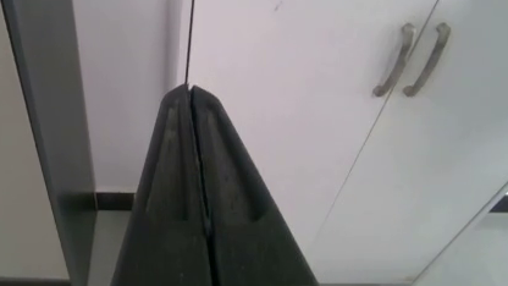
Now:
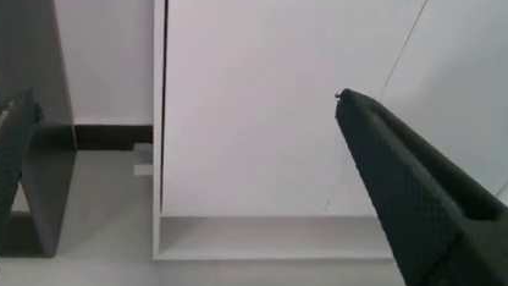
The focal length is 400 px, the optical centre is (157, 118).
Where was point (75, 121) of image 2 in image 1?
[96, 189]
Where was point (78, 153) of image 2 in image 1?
[99, 213]
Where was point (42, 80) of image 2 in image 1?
[80, 179]
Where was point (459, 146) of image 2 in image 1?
[391, 246]
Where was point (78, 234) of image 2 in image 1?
out of view
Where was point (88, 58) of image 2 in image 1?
[111, 147]
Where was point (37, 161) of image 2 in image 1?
[76, 244]
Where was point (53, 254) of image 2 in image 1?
out of view
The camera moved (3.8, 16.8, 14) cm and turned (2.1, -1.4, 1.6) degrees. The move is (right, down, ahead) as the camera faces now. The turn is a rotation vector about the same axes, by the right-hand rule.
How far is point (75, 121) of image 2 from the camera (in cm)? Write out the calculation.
Match in image 1: (96, 189)
Lens distortion: small
Without the rotation = (96, 189) rotated by (-2.1, 1.4, -1.6) degrees = (108, 206)
Parallax in y = 206 - 121 = 85 px
Pixels from centre = 206 - 118 = 88 px
Depth = (focal length * move down - pixels from centre * move ahead) / parallax = (400 * 16.8 - 88 * 14) / 85 = (6720 - 1232) / 85 = 5488 / 85 = 64.6 cm
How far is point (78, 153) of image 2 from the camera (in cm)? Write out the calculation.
Match in image 1: (99, 213)
Lens distortion: small
Without the rotation = (99, 213) rotated by (-2.1, 1.4, -1.6) degrees = (111, 230)
Parallax in y = 230 - 153 = 77 px
Pixels from centre = 230 - 118 = 112 px
Depth = (focal length * move down - pixels from centre * move ahead) / parallax = (400 * 16.8 - 112 * 14) / 77 = (6720 - 1568) / 77 = 5152 / 77 = 66.9 cm
